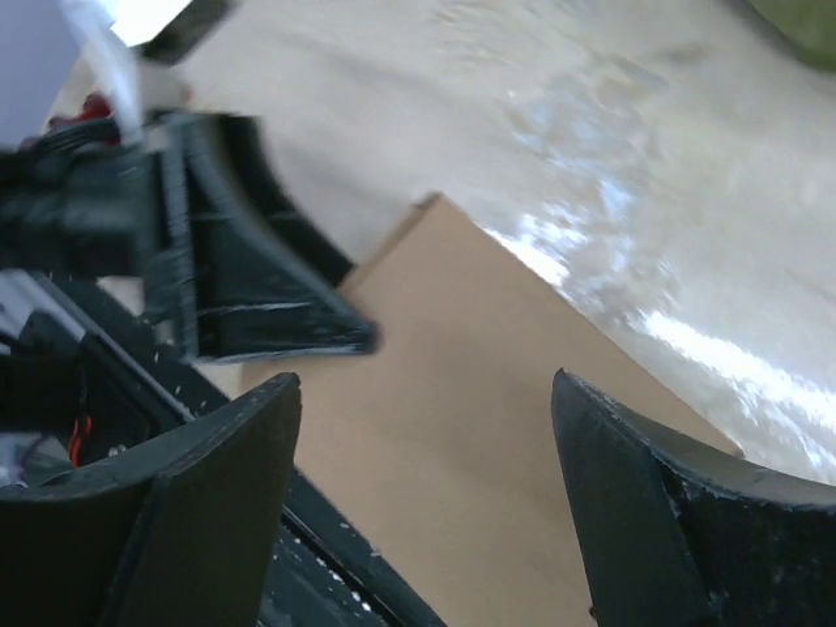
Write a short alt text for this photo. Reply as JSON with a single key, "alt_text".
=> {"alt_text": "A flat brown cardboard-like piece on a shiny pale surface, seen between two dark gripper fingers, with a blurry black device at the left."}
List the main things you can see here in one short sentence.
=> I can see two dark gripper fingers, a flat brown cardboard-like piece, a black mechanical-looking object, a shiny pale surface and a dark green item at the corner.
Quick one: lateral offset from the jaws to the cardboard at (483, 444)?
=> 2.6 centimeters to the right.
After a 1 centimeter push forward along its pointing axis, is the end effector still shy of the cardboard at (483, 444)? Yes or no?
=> yes
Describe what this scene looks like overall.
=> Two dark gripper fingers reach in from the bottom corners over a flat brown piece that looks like cardboard, lying on a pale, mottled surface with bright reflections. A blurry black mechanical-looking object juts in from the left, above a cluttered dark area. A bit of something dark green shows at the top right corner.
